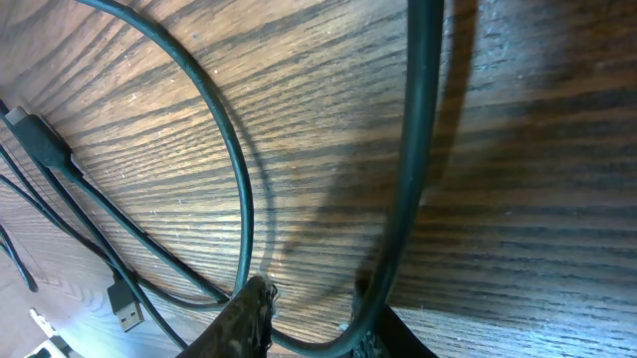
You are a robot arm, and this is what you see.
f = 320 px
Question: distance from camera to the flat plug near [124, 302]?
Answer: approx. 205 millimetres

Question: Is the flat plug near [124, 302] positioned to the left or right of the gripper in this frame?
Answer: left

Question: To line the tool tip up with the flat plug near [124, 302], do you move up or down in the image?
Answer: down

